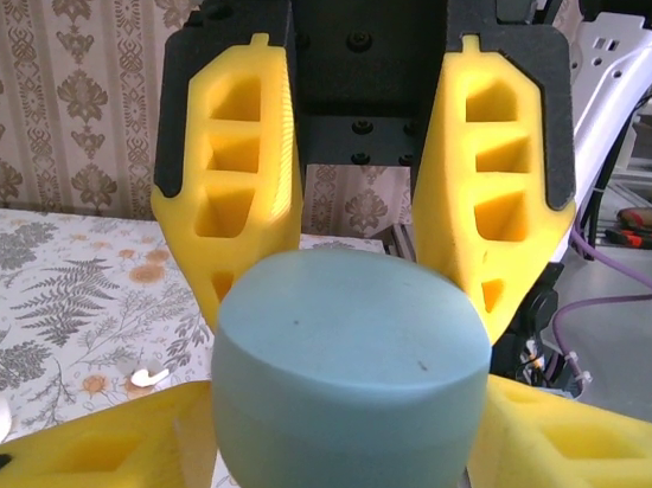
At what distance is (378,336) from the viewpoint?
0.066 m

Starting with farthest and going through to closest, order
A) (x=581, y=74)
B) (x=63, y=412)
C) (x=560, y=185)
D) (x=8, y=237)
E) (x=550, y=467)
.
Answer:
(x=8, y=237) > (x=63, y=412) > (x=581, y=74) > (x=560, y=185) > (x=550, y=467)

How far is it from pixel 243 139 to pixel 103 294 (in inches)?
19.25

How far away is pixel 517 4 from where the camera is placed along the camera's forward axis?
0.314 feet

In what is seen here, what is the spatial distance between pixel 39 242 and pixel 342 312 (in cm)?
64.2

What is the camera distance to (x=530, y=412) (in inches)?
2.81

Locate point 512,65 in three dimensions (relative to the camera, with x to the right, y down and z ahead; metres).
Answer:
(0.038, -0.036, 0.092)

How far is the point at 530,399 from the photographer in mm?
76

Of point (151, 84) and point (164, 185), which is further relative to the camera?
point (151, 84)

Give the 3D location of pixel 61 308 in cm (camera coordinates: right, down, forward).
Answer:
(-27.9, 6.8, 48.7)

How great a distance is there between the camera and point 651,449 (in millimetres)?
62

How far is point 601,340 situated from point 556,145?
0.555m

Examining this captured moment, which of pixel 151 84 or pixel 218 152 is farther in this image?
pixel 151 84

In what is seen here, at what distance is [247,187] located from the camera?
90 millimetres

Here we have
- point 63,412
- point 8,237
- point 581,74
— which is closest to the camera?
point 581,74

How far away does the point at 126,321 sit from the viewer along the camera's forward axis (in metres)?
0.481

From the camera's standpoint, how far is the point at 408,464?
6.2cm

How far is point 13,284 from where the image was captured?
51.4 centimetres

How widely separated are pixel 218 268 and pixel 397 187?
2.135 feet

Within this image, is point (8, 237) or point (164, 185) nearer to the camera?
point (164, 185)

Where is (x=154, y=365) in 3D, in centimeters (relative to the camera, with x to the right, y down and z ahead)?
(-16.0, 11.3, 43.3)

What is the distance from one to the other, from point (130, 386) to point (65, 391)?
0.052 m

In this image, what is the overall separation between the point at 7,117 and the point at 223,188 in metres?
0.730
